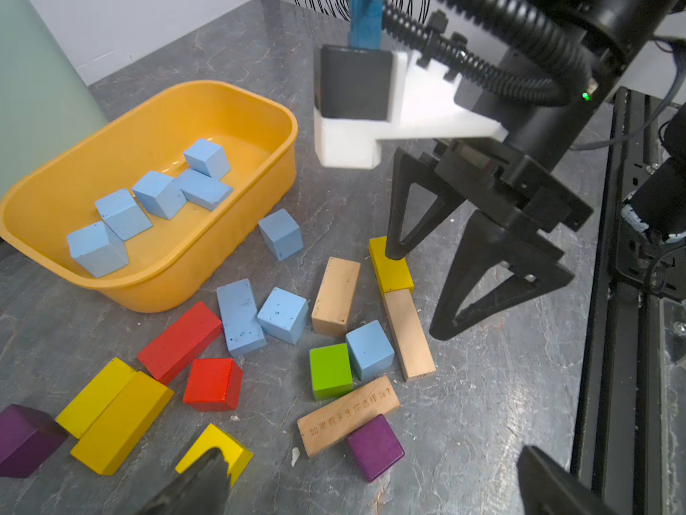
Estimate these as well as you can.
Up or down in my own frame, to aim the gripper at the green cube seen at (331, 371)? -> down
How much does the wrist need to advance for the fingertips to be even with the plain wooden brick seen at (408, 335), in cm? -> 15.6 centimetres
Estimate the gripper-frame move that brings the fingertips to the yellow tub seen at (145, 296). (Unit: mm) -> left 177 millimetres; down 35 millimetres; forward 149 millimetres
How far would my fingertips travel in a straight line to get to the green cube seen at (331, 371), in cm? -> 14.1 centimetres
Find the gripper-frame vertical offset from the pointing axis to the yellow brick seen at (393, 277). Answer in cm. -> down 4.6 centimetres
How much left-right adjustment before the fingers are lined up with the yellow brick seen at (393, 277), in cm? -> right 2.0 centimetres
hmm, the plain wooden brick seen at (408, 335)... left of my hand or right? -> right
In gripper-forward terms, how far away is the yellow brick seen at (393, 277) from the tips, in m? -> 0.202 metres
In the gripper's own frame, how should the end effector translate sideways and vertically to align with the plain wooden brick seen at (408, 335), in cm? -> right 3.1 centimetres; down 7.4 centimetres
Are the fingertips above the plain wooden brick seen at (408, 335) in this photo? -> no
